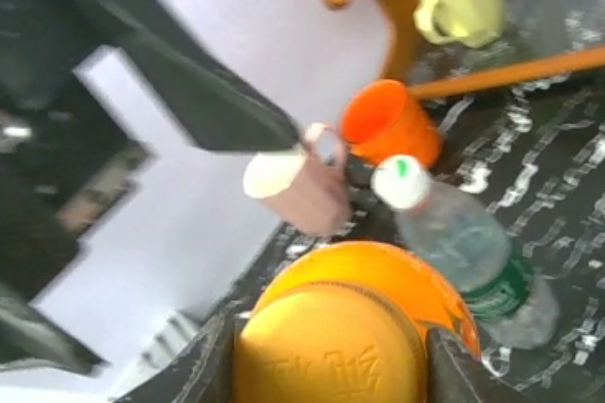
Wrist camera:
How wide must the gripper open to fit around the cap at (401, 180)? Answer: 3.5 cm
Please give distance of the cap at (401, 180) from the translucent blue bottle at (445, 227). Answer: 4.9 cm
